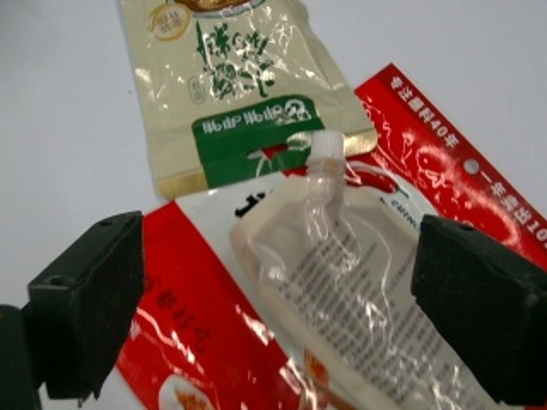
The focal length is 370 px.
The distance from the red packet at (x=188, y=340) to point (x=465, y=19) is 0.289 meters.
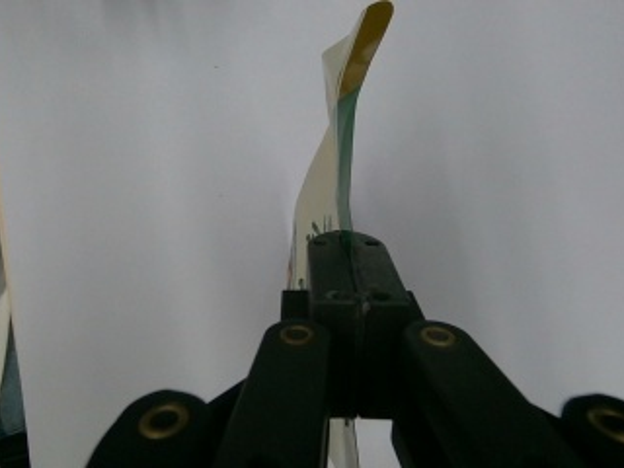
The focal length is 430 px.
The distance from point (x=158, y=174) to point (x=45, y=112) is 0.099 meters.
